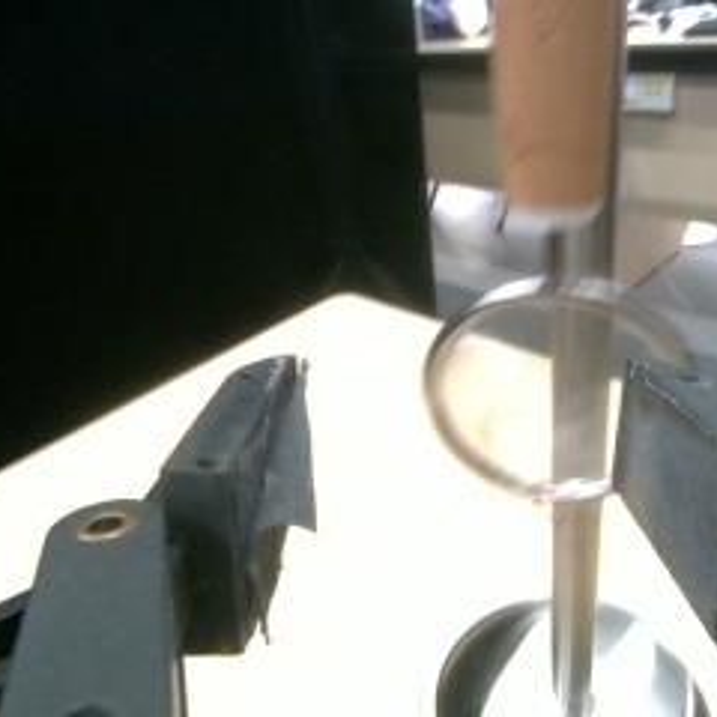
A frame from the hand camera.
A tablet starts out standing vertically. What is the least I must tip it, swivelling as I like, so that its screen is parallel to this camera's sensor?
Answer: About 32 deg.
